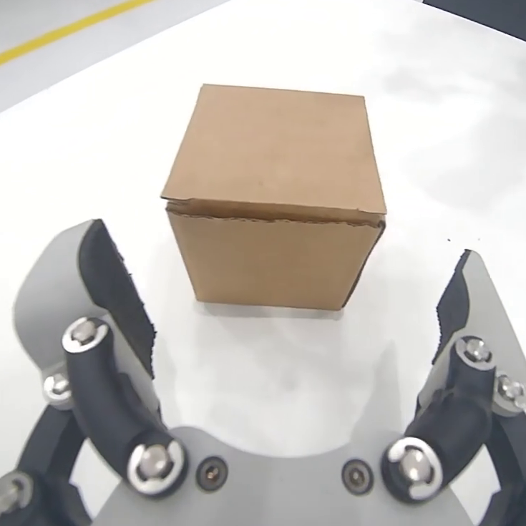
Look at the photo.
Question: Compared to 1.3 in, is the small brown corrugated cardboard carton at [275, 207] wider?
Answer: yep

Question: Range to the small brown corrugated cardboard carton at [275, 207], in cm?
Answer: 12.4

